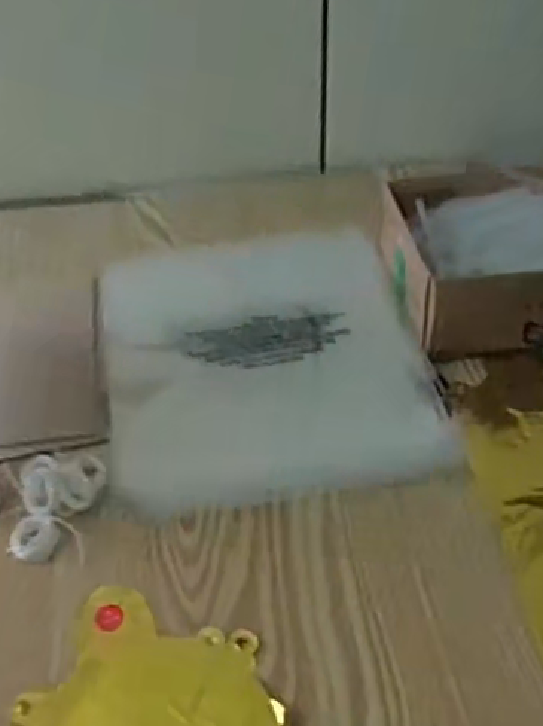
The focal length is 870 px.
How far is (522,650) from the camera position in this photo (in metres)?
0.453

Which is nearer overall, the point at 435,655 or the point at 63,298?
the point at 435,655

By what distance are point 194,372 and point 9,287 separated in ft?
0.638

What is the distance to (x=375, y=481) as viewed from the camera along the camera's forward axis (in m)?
0.527

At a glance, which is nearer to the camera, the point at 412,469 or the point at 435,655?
the point at 435,655

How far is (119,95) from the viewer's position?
0.724 meters

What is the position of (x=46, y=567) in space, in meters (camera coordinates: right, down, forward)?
(-0.124, 0.113, 0.486)

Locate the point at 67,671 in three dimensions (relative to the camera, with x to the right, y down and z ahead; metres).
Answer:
(-0.103, 0.155, 0.446)

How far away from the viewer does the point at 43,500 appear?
507 mm

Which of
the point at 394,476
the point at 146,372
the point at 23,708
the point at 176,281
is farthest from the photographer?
the point at 176,281

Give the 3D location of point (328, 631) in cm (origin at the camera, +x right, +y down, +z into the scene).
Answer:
(2.9, 13.9, 46.4)

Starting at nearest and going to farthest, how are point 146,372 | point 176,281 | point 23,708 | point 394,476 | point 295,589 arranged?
1. point 23,708
2. point 295,589
3. point 394,476
4. point 146,372
5. point 176,281

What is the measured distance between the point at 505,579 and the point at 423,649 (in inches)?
2.39

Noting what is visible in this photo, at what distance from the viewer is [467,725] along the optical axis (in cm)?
43.0

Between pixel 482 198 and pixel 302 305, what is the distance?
160 mm

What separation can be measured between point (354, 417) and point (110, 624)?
196mm

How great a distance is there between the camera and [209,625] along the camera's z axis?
466mm

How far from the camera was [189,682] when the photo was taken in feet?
1.453

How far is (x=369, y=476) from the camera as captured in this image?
530 mm

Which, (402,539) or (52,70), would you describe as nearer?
(402,539)

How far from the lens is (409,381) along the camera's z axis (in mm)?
575

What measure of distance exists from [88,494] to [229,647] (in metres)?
0.125

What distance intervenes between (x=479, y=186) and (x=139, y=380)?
0.298 metres
